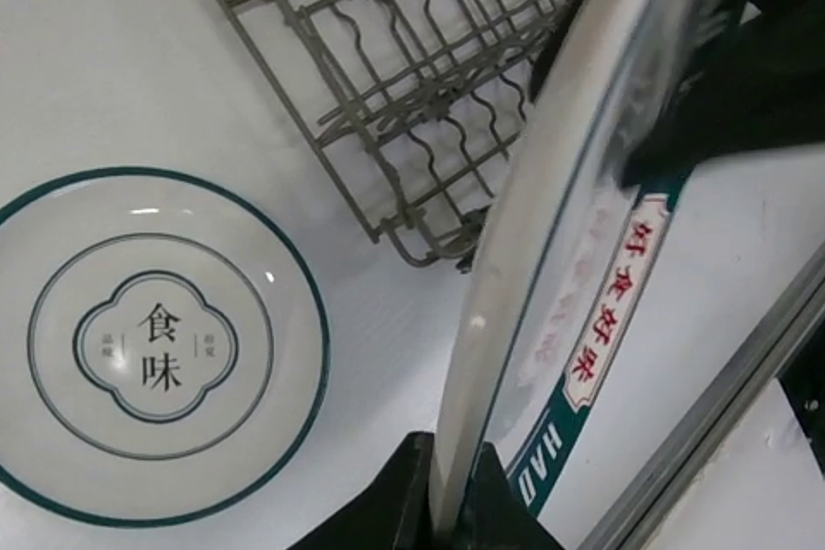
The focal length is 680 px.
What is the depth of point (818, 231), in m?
0.657
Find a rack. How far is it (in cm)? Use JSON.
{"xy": [396, 69], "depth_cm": 42.4}
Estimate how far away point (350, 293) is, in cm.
40.8
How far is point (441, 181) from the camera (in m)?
0.436
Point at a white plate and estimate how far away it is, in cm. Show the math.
Position in the image: (133, 345)
Edges: (131, 168), (131, 525)
Apparent size = 525 - 168 = 357 px
Actual size ≈ 18.2 cm
Depth = focal length * actual size / apparent size = 680 * 18.2 / 357 = 34.7 cm
